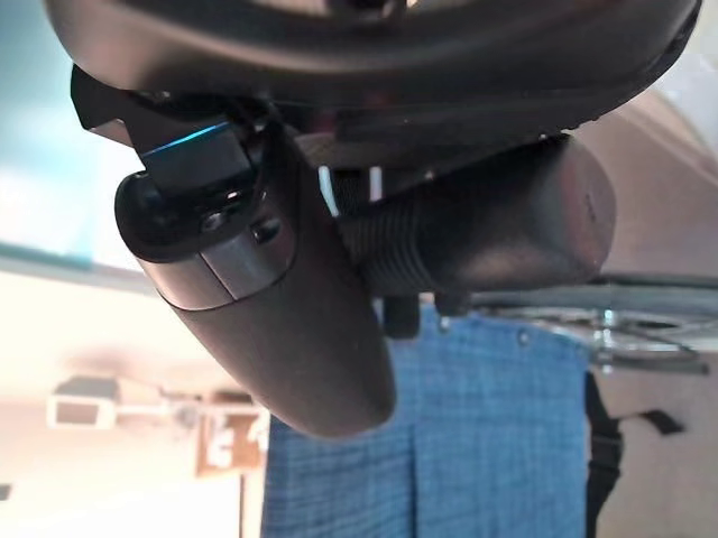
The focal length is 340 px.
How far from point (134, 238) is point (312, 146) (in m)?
0.036

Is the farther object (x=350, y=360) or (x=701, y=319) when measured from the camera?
(x=701, y=319)

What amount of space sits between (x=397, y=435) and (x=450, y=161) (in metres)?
0.168

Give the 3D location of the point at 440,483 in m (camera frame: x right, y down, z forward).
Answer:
(0.048, 0.120, 0.200)

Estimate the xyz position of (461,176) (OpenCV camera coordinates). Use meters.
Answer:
(0.022, -0.022, 0.071)

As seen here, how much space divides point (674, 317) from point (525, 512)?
220mm

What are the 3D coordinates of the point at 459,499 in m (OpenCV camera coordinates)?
(0.061, 0.133, 0.206)

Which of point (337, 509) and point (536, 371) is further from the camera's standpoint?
point (536, 371)

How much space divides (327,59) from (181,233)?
0.112 feet

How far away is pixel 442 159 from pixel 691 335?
43.9 centimetres

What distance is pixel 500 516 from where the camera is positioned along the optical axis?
0.733ft

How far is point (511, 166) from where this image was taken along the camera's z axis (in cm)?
6.5

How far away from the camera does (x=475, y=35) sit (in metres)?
0.039

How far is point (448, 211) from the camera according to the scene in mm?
70

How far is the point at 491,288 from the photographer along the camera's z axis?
0.075 metres

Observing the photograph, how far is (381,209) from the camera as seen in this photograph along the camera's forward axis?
0.080 metres

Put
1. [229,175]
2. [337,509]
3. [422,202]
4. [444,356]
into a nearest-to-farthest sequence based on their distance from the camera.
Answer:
[229,175], [422,202], [337,509], [444,356]

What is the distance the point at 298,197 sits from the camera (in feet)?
0.193

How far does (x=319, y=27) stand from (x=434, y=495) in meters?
0.226

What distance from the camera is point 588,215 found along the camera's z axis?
0.066 metres

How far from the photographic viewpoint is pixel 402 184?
0.096m

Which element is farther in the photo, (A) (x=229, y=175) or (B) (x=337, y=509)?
(B) (x=337, y=509)

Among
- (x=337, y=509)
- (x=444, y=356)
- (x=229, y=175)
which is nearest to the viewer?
(x=229, y=175)
